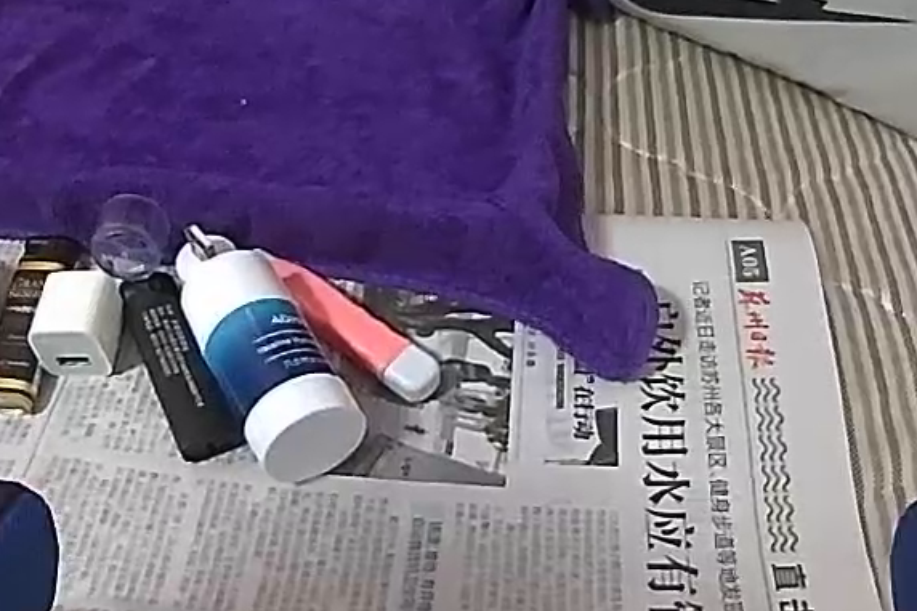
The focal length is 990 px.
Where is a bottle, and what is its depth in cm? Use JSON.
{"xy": [298, 417], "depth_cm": 28.1}
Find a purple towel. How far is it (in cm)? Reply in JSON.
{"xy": [335, 92], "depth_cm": 43.7}
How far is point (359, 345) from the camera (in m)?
0.329
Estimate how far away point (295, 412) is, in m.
0.282
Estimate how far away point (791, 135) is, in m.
0.435
